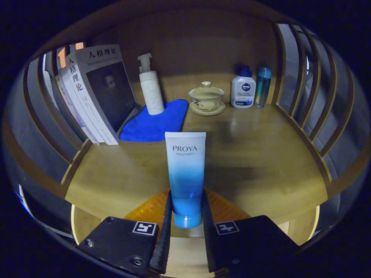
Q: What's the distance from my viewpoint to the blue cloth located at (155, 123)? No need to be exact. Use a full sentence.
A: The distance from the camera to the blue cloth located at (155, 123) is 0.26 metres.
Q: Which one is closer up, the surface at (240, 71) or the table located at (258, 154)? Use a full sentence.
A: Between the table located at (258, 154) and the surface at (240, 71), the nearer to the camera turns out to be the table located at (258, 154).
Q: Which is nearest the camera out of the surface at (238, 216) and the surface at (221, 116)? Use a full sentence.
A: In this photo, of the surface at (238, 216) and the surface at (221, 116), the one closer to the camera is the surface at (238, 216).
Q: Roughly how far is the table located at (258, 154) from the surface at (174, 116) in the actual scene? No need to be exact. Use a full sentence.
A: The 3D distance between the table located at (258, 154) and the surface at (174, 116) comes to 0.20 metres.
